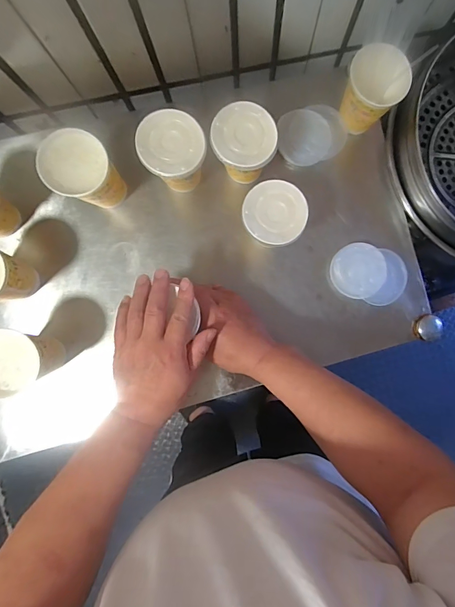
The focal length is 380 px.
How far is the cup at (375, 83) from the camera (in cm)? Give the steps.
Edges: (381, 42), (360, 134)
True span ≈ 12.7 cm
Span in the image = sqrt((381 - 360)^2 + (134 - 42)^2) = 94 px
Depth = focal length * true span / span in the image = 380 * 12.7 / 94 = 51.3 cm
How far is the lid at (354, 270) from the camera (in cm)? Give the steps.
Edges: (329, 270), (387, 271)
True span ≈ 8.6 cm
Span in the image = sqrt((387 - 329)^2 + (271 - 270)^2) = 58 px
Depth = focal length * true span / span in the image = 380 * 8.6 / 58 = 56.3 cm
